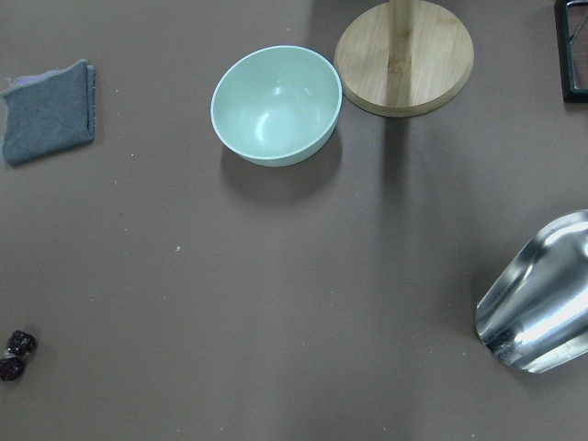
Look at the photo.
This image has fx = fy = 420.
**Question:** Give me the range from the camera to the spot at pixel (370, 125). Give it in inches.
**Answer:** around 17.9 in

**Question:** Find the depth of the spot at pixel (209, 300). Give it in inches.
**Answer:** around 16.7 in

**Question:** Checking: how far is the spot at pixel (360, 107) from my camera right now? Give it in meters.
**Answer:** around 0.463 m

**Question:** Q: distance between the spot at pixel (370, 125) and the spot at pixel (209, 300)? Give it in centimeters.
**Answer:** around 24.9 cm

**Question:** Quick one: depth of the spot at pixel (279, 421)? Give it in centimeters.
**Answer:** around 37.6 cm

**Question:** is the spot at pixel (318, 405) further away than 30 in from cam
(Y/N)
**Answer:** N

